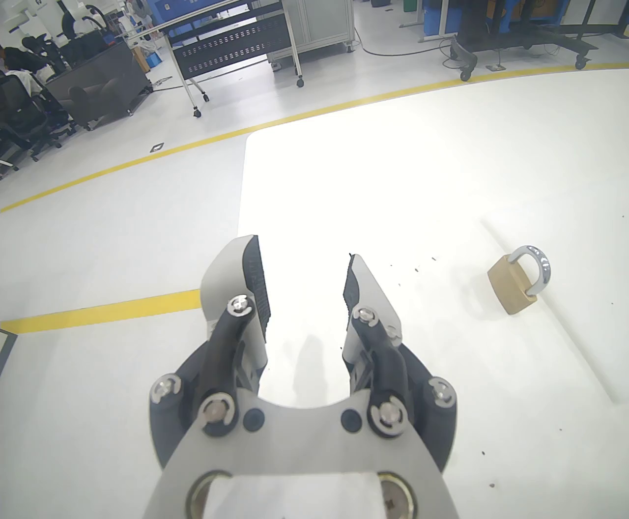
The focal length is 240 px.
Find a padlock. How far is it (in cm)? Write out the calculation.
Location: (508, 291)
Edge pixels: (495, 293), (548, 261)
Apparent size = √((548 - 495)² + (293 - 261)²) = 62 px
True size ≈ 4.9 cm
Depth = focal length × true size / apparent size = 240 × 4.9 / 62 = 19.0 cm
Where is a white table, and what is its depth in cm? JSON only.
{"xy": [393, 172], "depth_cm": 32.6}
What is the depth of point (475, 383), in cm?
18.3
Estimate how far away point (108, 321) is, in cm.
110.7
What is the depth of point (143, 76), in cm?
309.0
